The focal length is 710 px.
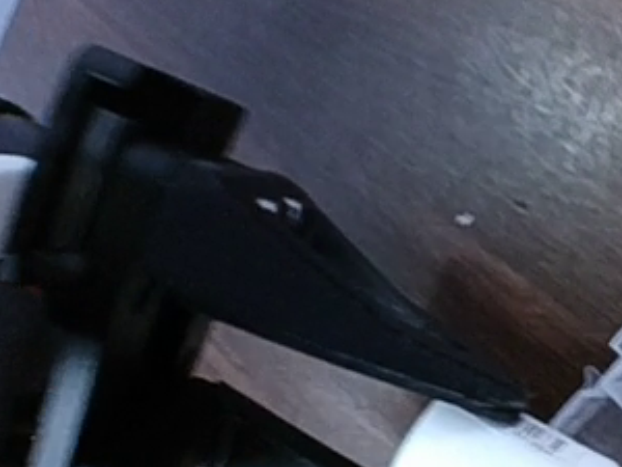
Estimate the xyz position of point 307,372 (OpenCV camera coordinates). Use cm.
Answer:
(-0.2, 4.7, 23.8)

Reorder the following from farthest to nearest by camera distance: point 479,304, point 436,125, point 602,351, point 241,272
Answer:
point 436,125 → point 479,304 → point 602,351 → point 241,272

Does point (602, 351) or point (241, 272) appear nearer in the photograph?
point (241, 272)

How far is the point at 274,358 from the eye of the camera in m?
0.250

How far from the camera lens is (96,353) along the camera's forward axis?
0.120 metres

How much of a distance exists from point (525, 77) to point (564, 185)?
0.119 feet

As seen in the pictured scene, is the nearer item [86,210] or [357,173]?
[86,210]

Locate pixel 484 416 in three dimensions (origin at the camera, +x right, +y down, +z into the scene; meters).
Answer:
(0.033, 0.036, 0.132)

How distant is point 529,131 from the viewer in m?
0.192

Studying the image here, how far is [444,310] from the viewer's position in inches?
7.97

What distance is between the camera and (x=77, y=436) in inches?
4.78

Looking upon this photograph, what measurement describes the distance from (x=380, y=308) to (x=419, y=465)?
3.4 cm

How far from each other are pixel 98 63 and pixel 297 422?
15.5 cm

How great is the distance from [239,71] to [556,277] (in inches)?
6.76

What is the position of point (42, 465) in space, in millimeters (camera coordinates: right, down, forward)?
(-52, 44, 123)

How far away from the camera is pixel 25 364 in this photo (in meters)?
0.076

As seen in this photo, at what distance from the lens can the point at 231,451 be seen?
0.156 m

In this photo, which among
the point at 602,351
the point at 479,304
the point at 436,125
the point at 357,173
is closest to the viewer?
the point at 602,351

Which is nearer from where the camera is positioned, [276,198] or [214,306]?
[214,306]

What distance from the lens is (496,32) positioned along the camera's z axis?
0.206m

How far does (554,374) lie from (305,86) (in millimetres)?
145

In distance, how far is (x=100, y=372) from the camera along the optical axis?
122 millimetres

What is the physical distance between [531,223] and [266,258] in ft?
0.316
